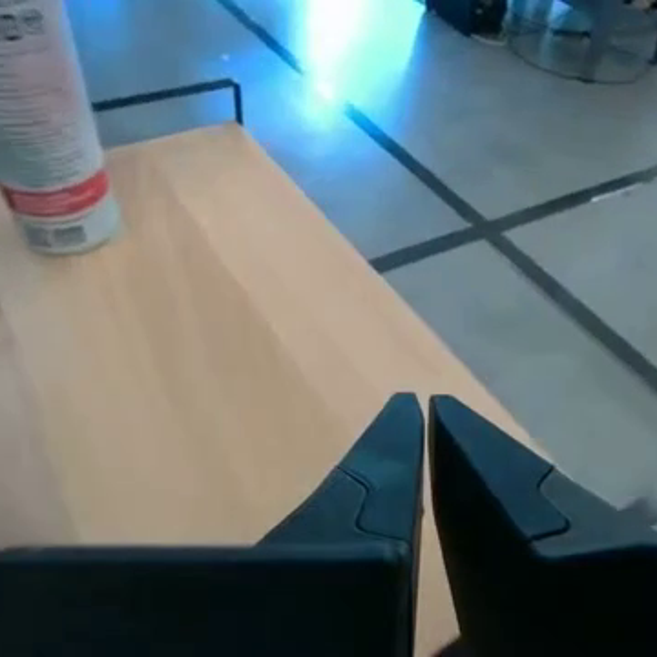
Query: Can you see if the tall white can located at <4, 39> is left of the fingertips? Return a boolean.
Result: True
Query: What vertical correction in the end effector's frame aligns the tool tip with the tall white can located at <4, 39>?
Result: Up by 8.2 cm
